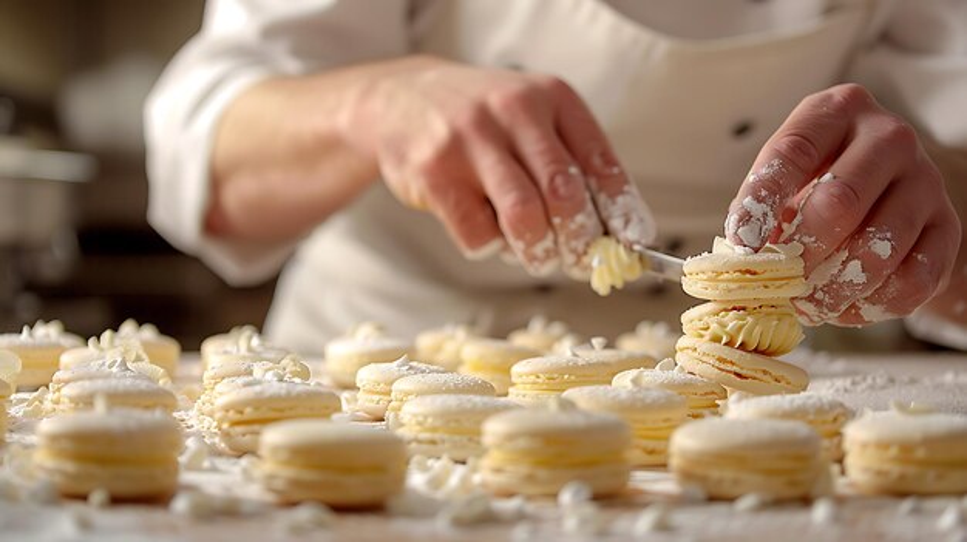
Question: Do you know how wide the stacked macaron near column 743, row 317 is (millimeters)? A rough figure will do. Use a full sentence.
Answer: The stacked macaron near column 743, row 317 is approximately 41 mm in width.

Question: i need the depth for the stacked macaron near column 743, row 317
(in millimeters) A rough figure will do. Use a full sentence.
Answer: In camera coordinates, the stacked macaron near column 743, row 317 has a depth of 749 mm.

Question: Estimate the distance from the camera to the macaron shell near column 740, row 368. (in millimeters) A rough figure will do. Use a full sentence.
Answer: From the viewpoint of this photo, the macaron shell near column 740, row 368 is 749 mm away.

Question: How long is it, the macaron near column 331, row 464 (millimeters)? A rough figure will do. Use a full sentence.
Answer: In real life, the macaron near column 331, row 464 is about 44 mm long.

